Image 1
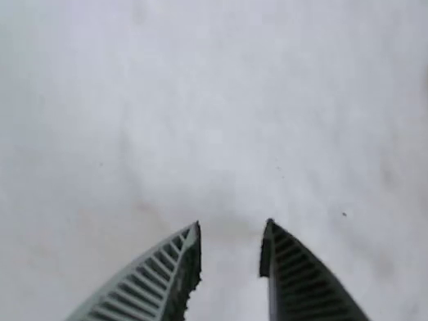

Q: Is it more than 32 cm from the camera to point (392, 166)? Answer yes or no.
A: no
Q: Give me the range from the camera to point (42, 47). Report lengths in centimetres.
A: ~15.2 cm
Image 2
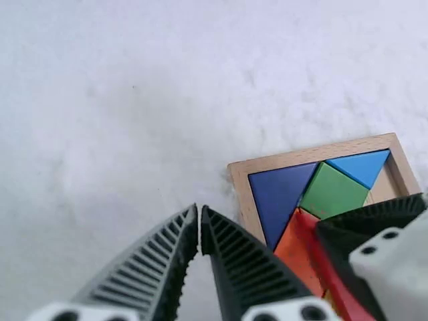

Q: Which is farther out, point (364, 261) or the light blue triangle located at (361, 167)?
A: the light blue triangle located at (361, 167)
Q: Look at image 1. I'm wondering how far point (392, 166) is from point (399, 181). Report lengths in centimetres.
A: ~0.6 cm
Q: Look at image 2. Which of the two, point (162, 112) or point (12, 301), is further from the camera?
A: point (162, 112)
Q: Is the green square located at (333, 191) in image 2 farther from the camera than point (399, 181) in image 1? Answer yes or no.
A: yes
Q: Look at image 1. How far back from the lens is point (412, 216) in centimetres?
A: ~13.3 cm
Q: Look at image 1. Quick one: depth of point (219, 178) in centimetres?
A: ~14.2 cm
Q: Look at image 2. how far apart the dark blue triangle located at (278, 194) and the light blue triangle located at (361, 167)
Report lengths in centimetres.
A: ~6.0 cm
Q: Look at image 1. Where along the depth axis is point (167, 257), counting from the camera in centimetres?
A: ~10.7 cm
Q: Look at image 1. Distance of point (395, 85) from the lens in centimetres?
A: ~13.5 cm
